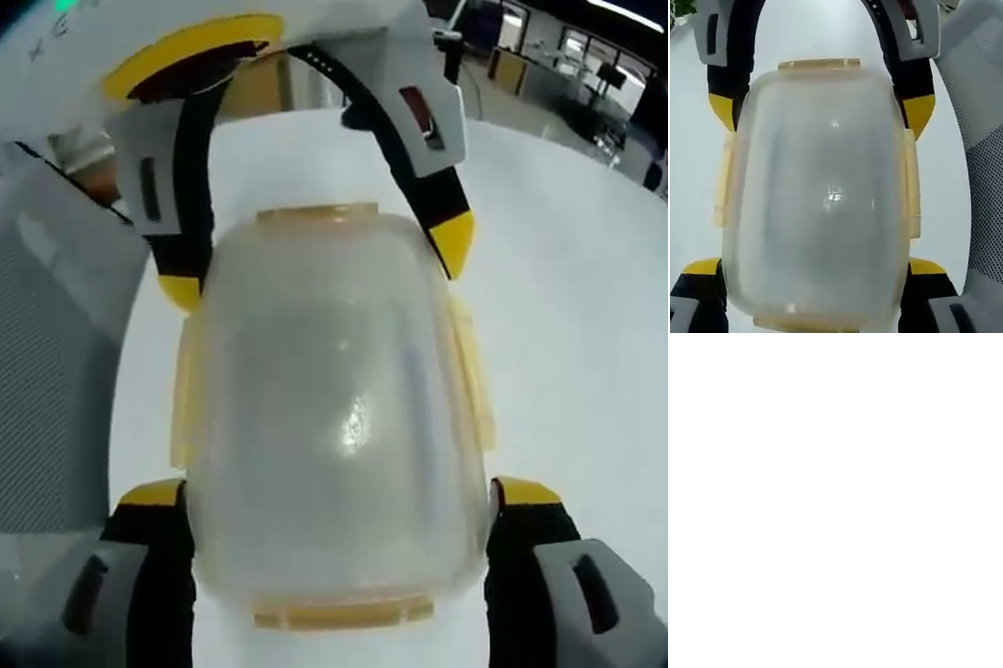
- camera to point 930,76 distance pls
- 8.0 centimetres.
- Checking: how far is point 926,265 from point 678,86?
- 43.9 centimetres.
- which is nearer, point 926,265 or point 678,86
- Point 926,265.
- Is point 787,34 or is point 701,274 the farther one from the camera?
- Point 787,34.
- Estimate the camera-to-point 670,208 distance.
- 16.1 centimetres.
